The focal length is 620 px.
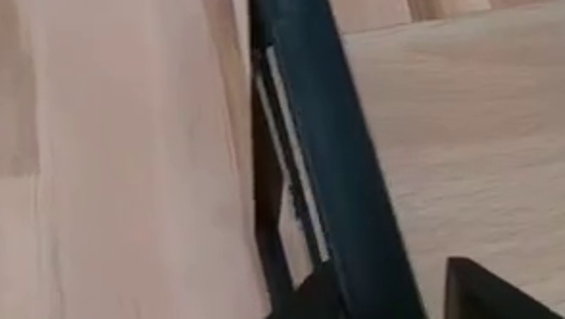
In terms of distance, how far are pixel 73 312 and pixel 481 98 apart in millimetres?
197

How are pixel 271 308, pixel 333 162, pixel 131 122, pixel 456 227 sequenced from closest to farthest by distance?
pixel 333 162 → pixel 456 227 → pixel 271 308 → pixel 131 122

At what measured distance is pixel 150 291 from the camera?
267mm

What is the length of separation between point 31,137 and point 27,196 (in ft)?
0.092

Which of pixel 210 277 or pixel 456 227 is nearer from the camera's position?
pixel 456 227

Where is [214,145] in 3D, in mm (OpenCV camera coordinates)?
(-30, -6, 292)

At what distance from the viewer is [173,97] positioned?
0.301 m

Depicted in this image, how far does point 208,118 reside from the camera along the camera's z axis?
29.7 cm

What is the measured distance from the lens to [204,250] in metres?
0.274

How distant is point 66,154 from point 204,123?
6.2cm

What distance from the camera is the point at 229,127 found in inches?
11.64

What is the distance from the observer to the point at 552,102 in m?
0.134

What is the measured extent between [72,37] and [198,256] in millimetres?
125

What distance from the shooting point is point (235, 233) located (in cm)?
27.7

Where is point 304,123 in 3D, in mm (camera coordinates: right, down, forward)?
(3, -5, 88)

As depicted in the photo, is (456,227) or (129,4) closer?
(456,227)

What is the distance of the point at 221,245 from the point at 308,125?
19.3 cm

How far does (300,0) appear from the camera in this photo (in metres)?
0.097

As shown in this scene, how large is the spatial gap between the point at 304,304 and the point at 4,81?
0.257m

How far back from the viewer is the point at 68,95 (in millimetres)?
299

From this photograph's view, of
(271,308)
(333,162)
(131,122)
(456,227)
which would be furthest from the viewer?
(131,122)

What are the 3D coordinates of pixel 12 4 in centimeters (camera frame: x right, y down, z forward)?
(-12.9, -7.4, 31.6)

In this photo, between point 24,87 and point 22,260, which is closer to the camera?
point 22,260
